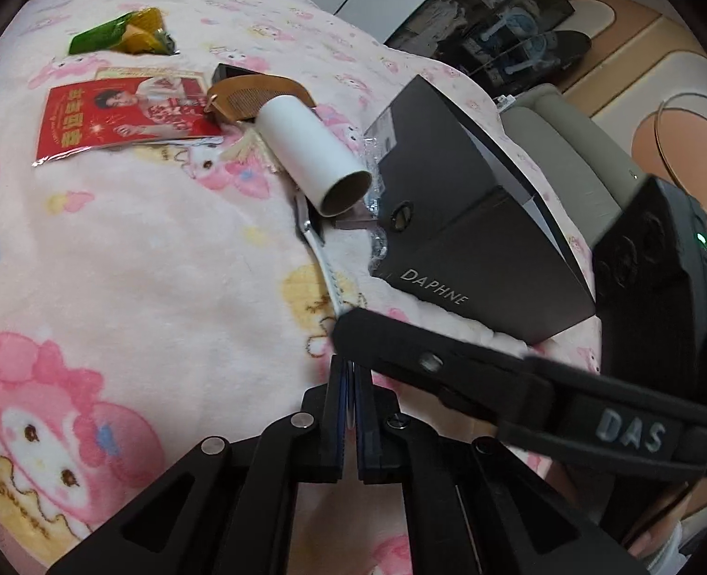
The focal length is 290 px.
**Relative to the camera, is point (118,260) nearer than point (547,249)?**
Yep.

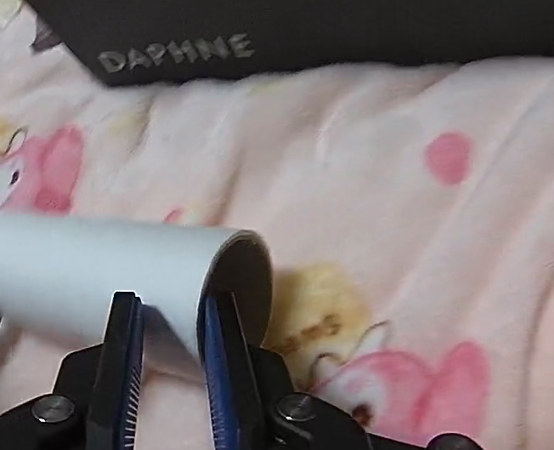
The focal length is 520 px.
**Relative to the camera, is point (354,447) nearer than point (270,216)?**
Yep.

